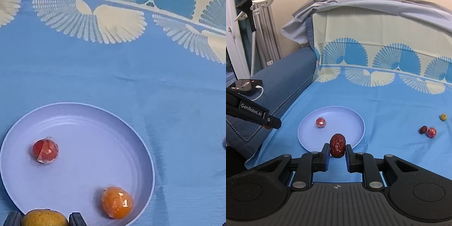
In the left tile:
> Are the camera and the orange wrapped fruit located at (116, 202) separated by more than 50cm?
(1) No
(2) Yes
(1)
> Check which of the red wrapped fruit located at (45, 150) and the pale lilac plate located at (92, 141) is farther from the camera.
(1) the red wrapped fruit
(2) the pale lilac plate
(2)
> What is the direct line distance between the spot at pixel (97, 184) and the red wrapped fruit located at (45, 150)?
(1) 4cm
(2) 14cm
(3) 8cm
(3)
